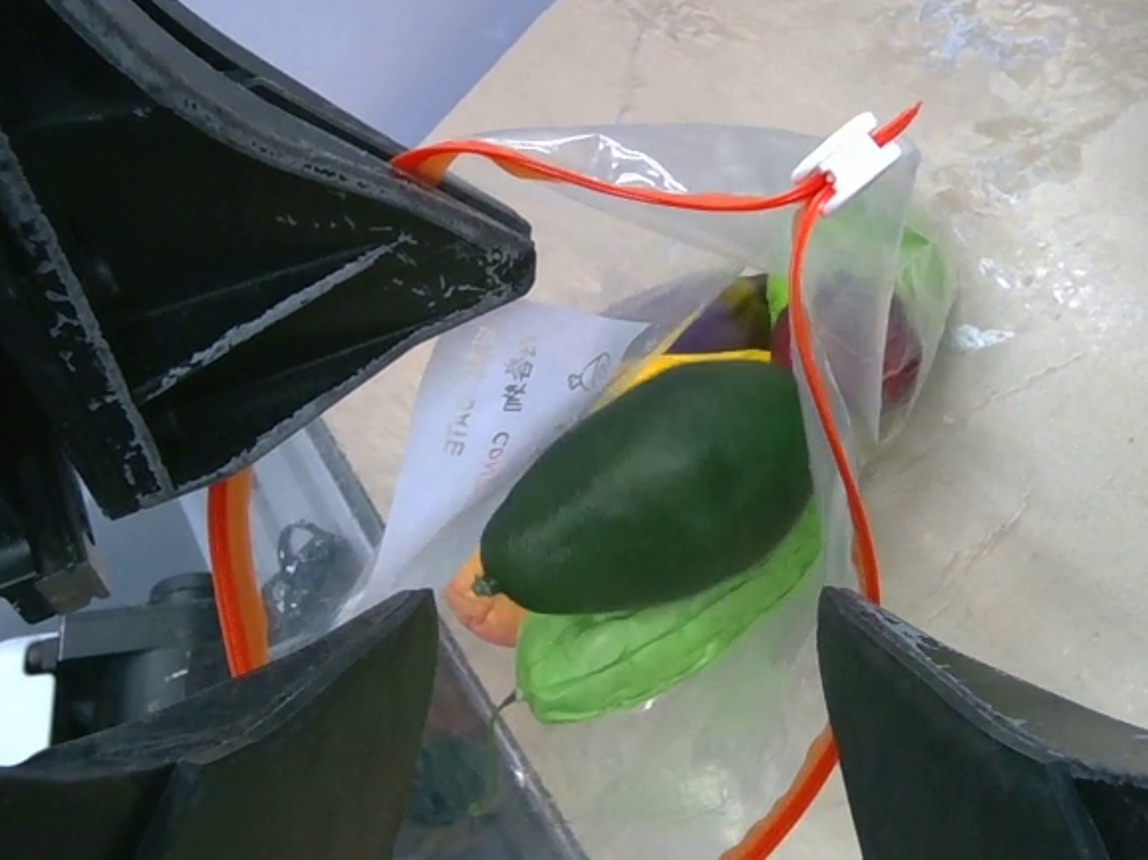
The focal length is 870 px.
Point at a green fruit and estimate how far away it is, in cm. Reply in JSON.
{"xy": [656, 503], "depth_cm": 21.0}
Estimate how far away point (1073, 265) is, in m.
0.331
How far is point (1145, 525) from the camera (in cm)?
29.3
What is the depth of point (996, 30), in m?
0.379
